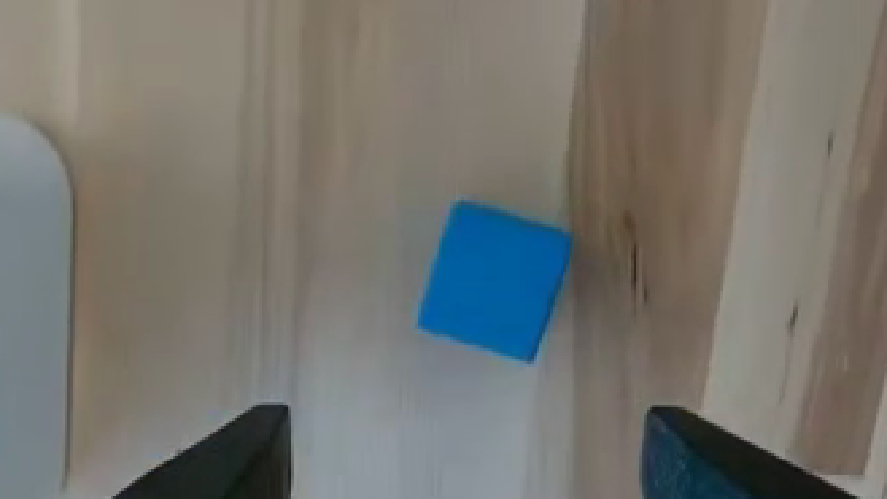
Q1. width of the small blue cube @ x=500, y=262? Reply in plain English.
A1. Maybe 0.029 metres.

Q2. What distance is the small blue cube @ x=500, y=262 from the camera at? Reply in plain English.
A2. It's about 0.205 metres away.

